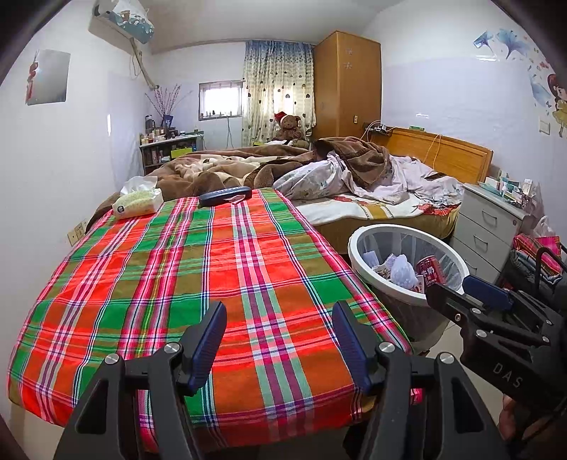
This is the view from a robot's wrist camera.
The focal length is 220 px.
Find the depth of the point at (189, 262). Report lengths in cm. Round it. Reply in plain English.
That's 33 centimetres.
What's the length of the vector from the point at (153, 110) to the point at (434, 316), in cm? Round it. Reply in plain English.
roughly 311 centimetres
In terms of distance to the camera, which is greater: the point at (153, 110) or the point at (434, 316)? Reply in plain English.
Probably the point at (153, 110).
How far away from the viewer does the point at (125, 152) sit, in cm? Round it. Reply in plain English.
I'd say 160 centimetres.
Distance of the point at (136, 355) from the lens, in cm? Round it. Reply in plain English.
Roughly 17 centimetres from the viewpoint.
distance from camera to the point at (195, 115), in cm? Round it. Reply in plain English.
It's about 224 centimetres away.
Depth estimate for the point at (367, 259), please. Report lengths in cm. Round it. Reply in plain English.
About 39 centimetres.
